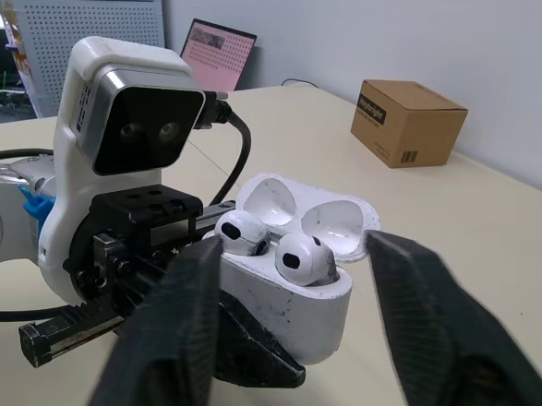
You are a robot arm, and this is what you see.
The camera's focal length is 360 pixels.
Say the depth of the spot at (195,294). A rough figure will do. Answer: 7cm.
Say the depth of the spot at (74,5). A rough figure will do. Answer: 114cm.
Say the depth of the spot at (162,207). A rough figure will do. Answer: 15cm.
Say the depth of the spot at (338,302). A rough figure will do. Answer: 10cm.
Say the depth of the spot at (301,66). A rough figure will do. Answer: 91cm.
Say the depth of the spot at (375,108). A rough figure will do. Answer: 59cm.
